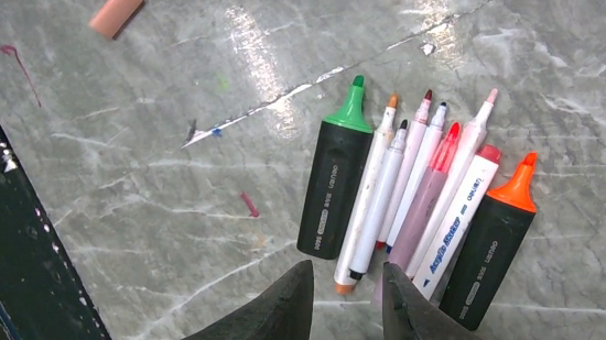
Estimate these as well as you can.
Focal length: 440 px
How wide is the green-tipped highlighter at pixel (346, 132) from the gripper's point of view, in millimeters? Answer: Just about 26 millimeters.
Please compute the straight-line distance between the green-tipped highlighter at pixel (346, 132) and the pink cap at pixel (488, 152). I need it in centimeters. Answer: I'd say 7.2 centimeters.
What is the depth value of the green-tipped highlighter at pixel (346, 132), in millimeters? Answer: Maybe 220 millimeters.
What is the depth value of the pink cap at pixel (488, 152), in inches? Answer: Approximately 8.6 inches.
